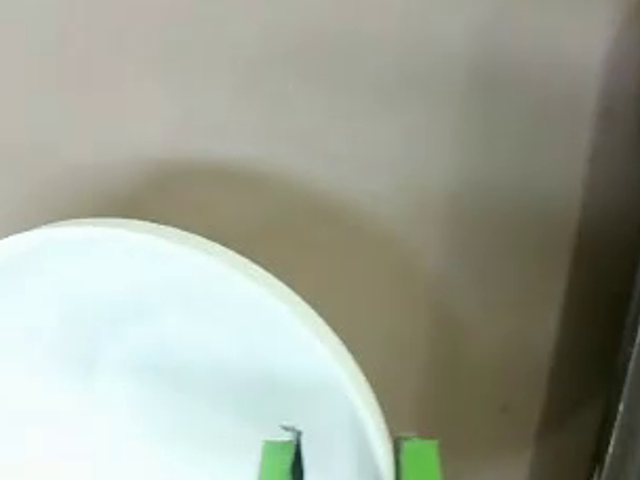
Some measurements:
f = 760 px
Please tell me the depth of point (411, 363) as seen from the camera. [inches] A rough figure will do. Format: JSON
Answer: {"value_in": 7}
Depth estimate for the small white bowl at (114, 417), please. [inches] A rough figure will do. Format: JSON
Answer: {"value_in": 7}
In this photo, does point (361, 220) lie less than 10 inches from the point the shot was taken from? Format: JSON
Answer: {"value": true}
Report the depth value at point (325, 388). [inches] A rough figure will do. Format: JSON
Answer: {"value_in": 6}
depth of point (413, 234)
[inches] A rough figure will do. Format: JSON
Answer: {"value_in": 7}
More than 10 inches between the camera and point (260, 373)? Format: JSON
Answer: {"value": false}
